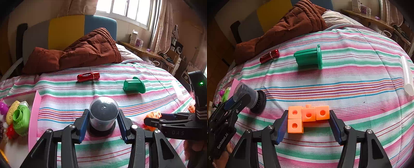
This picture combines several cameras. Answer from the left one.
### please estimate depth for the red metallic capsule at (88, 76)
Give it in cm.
23.6cm

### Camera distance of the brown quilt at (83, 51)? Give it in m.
0.282m

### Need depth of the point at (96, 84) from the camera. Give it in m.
0.247m

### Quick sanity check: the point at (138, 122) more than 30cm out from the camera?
no

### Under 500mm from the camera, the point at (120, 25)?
no

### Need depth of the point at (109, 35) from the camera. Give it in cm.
42.4cm

